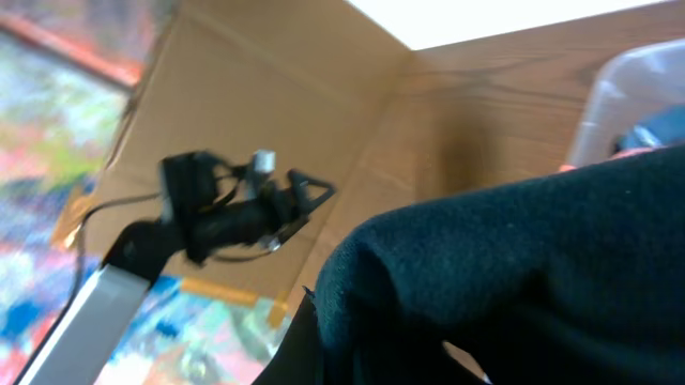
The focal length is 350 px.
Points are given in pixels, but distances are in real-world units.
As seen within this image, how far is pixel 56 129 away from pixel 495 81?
2.915ft

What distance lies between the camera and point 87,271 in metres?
0.81

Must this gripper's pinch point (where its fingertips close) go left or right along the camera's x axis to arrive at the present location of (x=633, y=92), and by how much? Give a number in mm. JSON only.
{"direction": "right", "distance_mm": 274}

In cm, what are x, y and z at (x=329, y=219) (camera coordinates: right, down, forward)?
(-2.9, 8.1, 97.9)

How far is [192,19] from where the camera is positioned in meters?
0.75

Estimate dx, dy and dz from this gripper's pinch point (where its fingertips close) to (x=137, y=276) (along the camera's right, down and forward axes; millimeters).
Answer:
(-213, 56, 269)

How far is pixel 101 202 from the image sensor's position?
2.564 feet

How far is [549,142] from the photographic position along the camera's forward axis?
494 mm

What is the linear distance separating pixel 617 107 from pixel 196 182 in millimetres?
454

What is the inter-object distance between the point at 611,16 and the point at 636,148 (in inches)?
12.88

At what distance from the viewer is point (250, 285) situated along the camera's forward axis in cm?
96.7

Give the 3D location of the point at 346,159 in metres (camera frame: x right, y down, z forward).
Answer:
(0.019, -0.086, 0.964)

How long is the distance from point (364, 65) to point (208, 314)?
795 millimetres

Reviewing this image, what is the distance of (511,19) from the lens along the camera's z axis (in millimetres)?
625

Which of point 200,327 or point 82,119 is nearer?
point 82,119

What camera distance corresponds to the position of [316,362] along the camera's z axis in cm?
6.3

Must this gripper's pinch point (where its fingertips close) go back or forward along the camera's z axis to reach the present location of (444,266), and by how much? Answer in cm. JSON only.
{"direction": "back", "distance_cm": 1.7}

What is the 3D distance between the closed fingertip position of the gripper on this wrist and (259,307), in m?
0.98

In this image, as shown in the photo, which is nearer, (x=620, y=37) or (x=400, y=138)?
(x=620, y=37)

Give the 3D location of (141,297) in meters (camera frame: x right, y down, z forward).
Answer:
(-0.208, 0.113, 0.363)

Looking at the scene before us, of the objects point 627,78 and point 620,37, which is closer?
point 627,78

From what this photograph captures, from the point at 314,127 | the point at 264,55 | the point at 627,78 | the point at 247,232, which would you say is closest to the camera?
the point at 627,78

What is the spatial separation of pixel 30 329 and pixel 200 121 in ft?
2.03

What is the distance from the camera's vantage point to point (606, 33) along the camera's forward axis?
48.4 centimetres

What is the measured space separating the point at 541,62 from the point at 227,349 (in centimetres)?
102.7

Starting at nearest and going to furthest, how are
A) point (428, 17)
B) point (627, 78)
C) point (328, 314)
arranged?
point (328, 314) → point (627, 78) → point (428, 17)

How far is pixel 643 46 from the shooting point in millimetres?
435
